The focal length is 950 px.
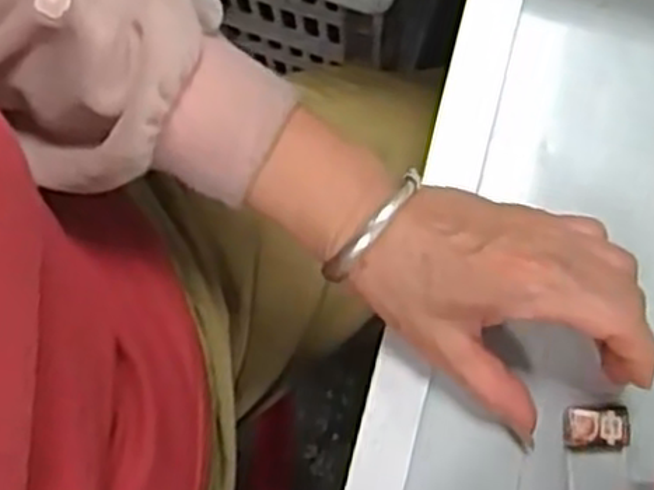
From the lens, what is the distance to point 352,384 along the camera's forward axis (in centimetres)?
103.9

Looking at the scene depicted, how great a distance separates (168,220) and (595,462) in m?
0.229

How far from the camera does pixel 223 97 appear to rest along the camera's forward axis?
14.23 inches

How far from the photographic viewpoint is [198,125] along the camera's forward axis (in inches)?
14.16

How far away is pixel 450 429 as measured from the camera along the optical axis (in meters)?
0.398

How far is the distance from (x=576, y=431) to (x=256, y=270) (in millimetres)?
193

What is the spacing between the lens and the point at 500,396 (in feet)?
1.247

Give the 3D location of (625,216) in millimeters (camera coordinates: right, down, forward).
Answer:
(132, -13, 411)

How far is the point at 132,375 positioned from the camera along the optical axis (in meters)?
0.399

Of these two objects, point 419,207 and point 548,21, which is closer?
point 419,207

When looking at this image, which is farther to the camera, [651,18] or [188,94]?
[651,18]

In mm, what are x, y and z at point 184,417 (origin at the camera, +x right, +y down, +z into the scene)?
(-60, 74, 410)

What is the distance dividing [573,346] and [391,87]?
0.210m

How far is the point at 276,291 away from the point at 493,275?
17.9 cm

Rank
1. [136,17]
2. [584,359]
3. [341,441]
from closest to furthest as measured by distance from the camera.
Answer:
[136,17], [584,359], [341,441]

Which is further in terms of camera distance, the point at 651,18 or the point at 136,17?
the point at 651,18

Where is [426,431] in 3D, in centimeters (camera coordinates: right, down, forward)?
(4.2, 7.9, 39.8)

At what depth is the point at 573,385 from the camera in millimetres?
401

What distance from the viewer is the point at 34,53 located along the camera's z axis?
13.90 inches

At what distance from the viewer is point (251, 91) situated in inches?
14.46

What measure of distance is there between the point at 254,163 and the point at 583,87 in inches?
6.38

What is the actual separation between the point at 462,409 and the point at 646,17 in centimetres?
19.9

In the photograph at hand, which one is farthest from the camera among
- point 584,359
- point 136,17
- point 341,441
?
point 341,441
